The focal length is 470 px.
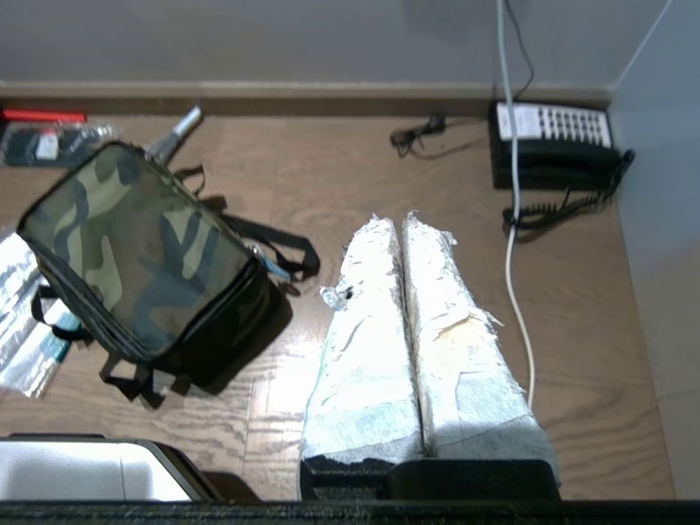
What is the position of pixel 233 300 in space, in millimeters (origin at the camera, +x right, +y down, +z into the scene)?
(-153, 50, 615)

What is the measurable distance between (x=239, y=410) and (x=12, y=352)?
377 mm

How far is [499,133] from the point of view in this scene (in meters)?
0.835

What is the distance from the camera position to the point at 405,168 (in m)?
0.874

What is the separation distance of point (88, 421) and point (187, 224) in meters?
0.355

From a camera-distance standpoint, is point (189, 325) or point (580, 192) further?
point (580, 192)

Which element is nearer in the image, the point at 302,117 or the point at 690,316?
the point at 690,316

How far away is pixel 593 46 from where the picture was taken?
0.757 meters

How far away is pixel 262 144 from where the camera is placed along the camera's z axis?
904 mm

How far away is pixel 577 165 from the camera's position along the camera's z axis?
799 millimetres

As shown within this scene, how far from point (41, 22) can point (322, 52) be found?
45.6 centimetres

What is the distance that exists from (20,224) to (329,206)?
1.546 ft

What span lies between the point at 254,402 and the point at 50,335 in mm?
354

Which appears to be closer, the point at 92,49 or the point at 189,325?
the point at 189,325

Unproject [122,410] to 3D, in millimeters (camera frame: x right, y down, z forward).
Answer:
(-353, 229, 725)

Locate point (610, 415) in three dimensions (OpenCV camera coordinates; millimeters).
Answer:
(396, 232, 696)

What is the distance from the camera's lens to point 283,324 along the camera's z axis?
76.7 cm

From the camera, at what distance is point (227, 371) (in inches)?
29.10

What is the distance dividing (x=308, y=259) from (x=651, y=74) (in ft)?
2.046

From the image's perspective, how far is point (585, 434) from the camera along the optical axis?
0.688 meters

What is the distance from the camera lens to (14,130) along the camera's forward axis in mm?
936
